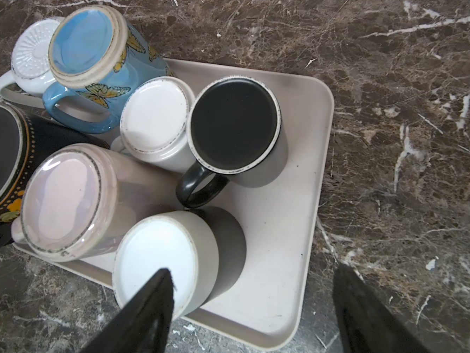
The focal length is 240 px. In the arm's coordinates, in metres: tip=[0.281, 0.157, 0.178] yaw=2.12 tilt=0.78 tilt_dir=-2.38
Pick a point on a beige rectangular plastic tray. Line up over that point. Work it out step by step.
Beige rectangular plastic tray: pixel (281, 246)
Where the gripper would land: (283, 243)
Error right in the picture ~ -0.001 m
Error up in the picture ~ -0.003 m
Picture right, in the arm's axes = (cos(yaw), sin(yaw)) = (cos(2.12), sin(2.12)) = (-0.522, 0.853)
Picture up, in the arm's axes = (-sin(yaw), cos(yaw)) = (-0.853, -0.522)
Move = error right * picture right + error up * picture up = -0.001 * (-0.522, 0.853) + (-0.003) * (-0.853, -0.522) = (0.003, 0.001) m
New position = tip + move = (0.281, 0.157) + (0.003, 0.001) = (0.284, 0.158) m
Distance to move = sqrt(0.003**2 + 0.001**2) = 0.003 m
Lined up already (within 0.02 m)? 0.003 < 0.02, so yes
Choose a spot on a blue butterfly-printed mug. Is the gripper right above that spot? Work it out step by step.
Blue butterfly-printed mug: pixel (85, 45)
Where the gripper would land: (283, 243)
Error right in the picture ~ -0.165 m
Error up in the picture ~ 0.167 m
Picture right, in the arm's axes = (cos(yaw), sin(yaw)) = (cos(2.12), sin(2.12)) = (-0.522, 0.853)
Picture up, in the arm's axes = (-sin(yaw), cos(yaw)) = (-0.853, -0.522)
Move = error right * picture right + error up * picture up = -0.165 * (-0.522, 0.853) + 0.167 * (-0.853, -0.522) = (-0.056, -0.228) m
New position = tip + move = (0.281, 0.157) + (-0.056, -0.228) = (0.225, -0.071) m
Distance to move = sqrt((-0.056)**2 + (-0.228)**2) = 0.235 m
Lined up (within 0.02 m)? 0.235 >= 0.02, so no
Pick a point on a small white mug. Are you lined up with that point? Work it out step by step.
Small white mug: pixel (154, 114)
Where the gripper would land: (283, 243)
Error right in the picture ~ -0.111 m
Error up in the picture ~ 0.112 m
Picture right, in the arm's axes = (cos(yaw), sin(yaw)) = (cos(2.12), sin(2.12)) = (-0.522, 0.853)
Picture up, in the arm's axes = (-sin(yaw), cos(yaw)) = (-0.853, -0.522)
Move = error right * picture right + error up * picture up = -0.111 * (-0.522, 0.853) + 0.112 * (-0.853, -0.522) = (-0.038, -0.153) m
New position = tip + move = (0.281, 0.157) + (-0.038, -0.153) = (0.243, 0.004) m
Distance to move = sqrt((-0.038)**2 + (-0.153)**2) = 0.158 m
Lined up (within 0.02 m)? 0.158 >= 0.02, so no
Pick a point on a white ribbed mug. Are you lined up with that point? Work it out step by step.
White ribbed mug: pixel (30, 49)
Where the gripper would land: (283, 243)
Error right in the picture ~ -0.273 m
Error up in the picture ~ 0.199 m
Picture right, in the arm's axes = (cos(yaw), sin(yaw)) = (cos(2.12), sin(2.12)) = (-0.522, 0.853)
Picture up, in the arm's axes = (-sin(yaw), cos(yaw)) = (-0.853, -0.522)
Move = error right * picture right + error up * picture up = -0.273 * (-0.522, 0.853) + 0.199 * (-0.853, -0.522) = (-0.027, -0.337) m
New position = tip + move = (0.281, 0.157) + (-0.027, -0.337) = (0.254, -0.180) m
Distance to move = sqrt((-0.027)**2 + (-0.337)**2) = 0.338 m
Lined up (within 0.02 m)? 0.338 >= 0.02, so no
